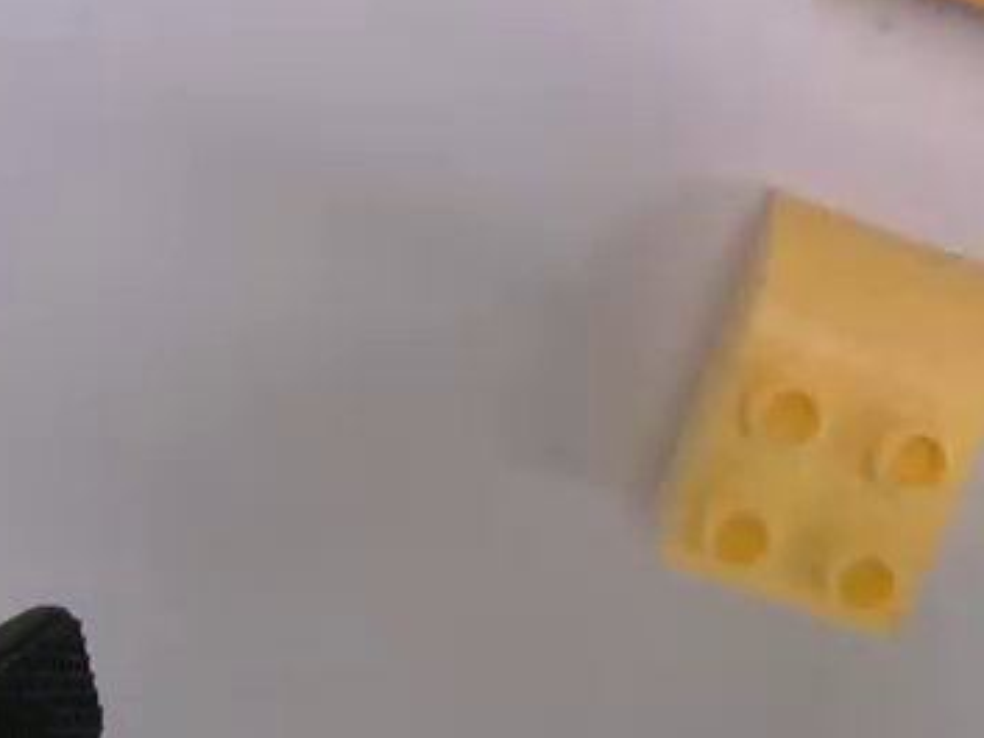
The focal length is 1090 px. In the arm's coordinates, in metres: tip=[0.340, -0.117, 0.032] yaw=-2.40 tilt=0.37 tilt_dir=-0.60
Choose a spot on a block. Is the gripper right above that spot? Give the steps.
Block: at (832, 419)
Spot straight below the gripper: (654, 459)
Error right in the picture ≈ 0.024 m
Error up in the picture ≈ 0.011 m
Picture right, in the arm's axes = (cos(yaw), sin(yaw)) = (cos(-2.40), sin(-2.40)) = (-0.737, -0.675)
Picture up, in the arm's axes = (-sin(yaw), cos(yaw)) = (0.675, -0.737)
Move = error right × picture right + error up × picture up = 0.024 × (-0.737, -0.675) + 0.011 × (0.675, -0.737) = (-0.010, -0.024) m
Target = tip + move = (0.340, -0.117) + (-0.010, -0.024) = (0.330, -0.141) m
Distance to move = √((-0.010)² + (-0.024)²) = 0.026 m
Lined up (within 0.02 m)? 0.026 ≥ 0.02, so no
